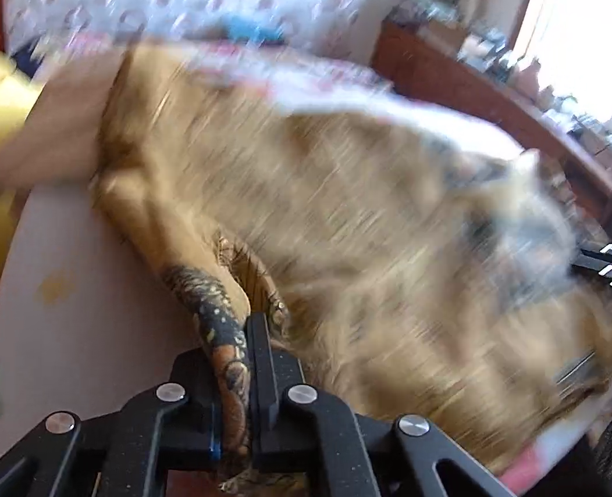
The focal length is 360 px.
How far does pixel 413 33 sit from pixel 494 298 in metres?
2.127

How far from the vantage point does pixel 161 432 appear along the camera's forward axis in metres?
0.063

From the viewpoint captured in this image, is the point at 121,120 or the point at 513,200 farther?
the point at 513,200

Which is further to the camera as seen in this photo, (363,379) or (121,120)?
(121,120)

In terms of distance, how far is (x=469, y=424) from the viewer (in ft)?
0.454

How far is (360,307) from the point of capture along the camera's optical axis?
170mm

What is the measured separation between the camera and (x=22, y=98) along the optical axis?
35.2cm

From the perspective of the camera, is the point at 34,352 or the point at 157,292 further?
the point at 157,292

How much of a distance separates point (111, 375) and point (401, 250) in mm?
175

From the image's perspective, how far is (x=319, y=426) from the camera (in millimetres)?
67

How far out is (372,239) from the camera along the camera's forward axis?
0.723 feet

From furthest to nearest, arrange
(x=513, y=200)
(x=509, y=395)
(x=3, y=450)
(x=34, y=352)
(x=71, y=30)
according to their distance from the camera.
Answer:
(x=71, y=30) → (x=513, y=200) → (x=509, y=395) → (x=34, y=352) → (x=3, y=450)

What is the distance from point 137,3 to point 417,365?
6.857ft

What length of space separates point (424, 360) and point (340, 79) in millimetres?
1379

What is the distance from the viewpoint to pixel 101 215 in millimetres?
183

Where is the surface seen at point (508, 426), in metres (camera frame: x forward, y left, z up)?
(0.139, -0.103, -0.085)

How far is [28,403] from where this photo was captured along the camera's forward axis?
103 mm

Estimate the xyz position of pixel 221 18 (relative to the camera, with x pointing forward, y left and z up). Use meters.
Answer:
(1.686, 0.424, 1.305)

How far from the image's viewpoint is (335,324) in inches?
6.20

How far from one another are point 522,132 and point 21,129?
1678 mm

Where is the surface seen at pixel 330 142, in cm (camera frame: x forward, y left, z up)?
(29.0, -2.2, 8.7)

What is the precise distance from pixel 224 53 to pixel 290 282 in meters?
1.314

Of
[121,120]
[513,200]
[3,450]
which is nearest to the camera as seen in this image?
[3,450]
